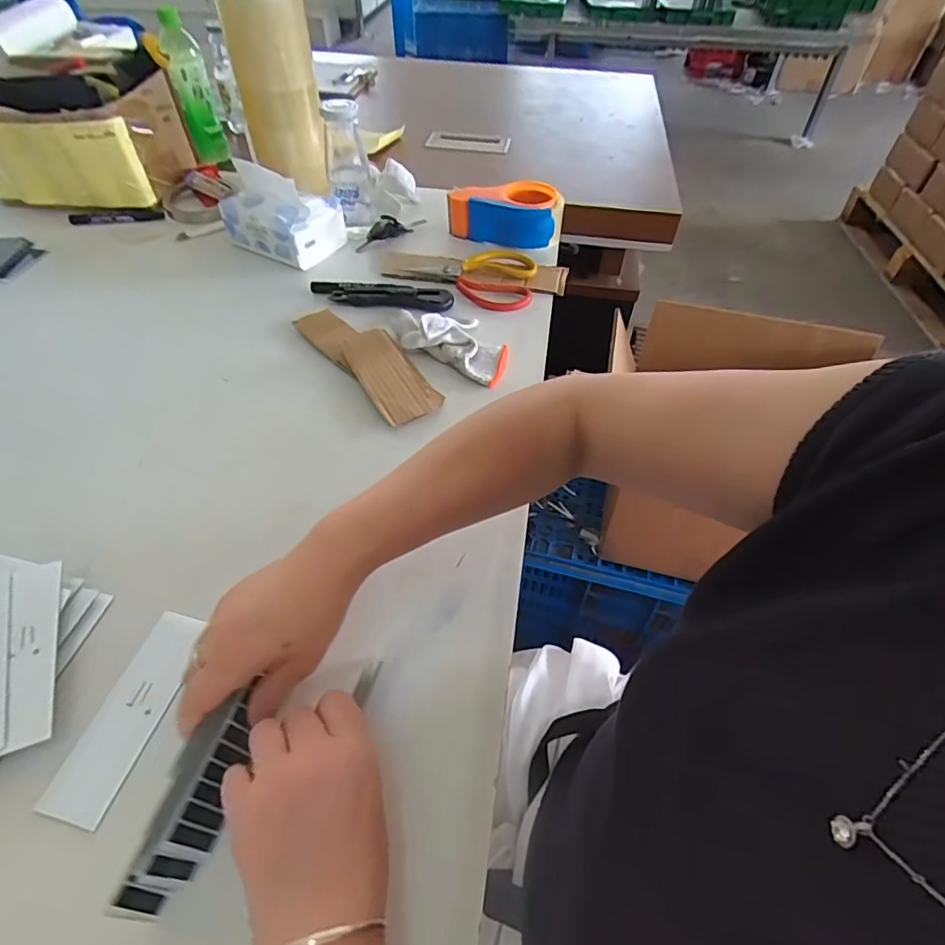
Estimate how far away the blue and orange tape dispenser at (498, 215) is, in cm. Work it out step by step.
Edge pixels: (447, 212), (562, 212)
Real span ≈ 16.7 cm
Apparent span = 562 - 447 = 115 px
Focal length ≈ 540 px
Depth = focal length * real span / apparent span = 540 * 16.7 / 115 = 78.4 cm
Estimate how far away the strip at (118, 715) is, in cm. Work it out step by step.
Edge pixels: (186, 616), (62, 823)
Real span ≈ 16.8 cm
Apparent span = sqrt((186 - 62)^2 + (823 - 616)^2) = 241 px
Depth = focal length * real span / apparent span = 540 * 16.8 / 241 = 37.6 cm
